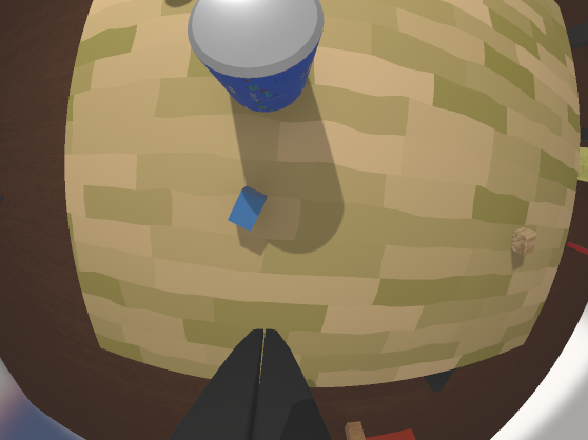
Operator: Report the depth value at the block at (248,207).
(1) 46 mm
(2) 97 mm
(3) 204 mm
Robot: 3
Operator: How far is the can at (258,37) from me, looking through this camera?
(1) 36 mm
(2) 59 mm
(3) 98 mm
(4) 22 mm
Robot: 3
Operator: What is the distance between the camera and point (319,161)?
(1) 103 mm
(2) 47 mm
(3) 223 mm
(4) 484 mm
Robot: 3
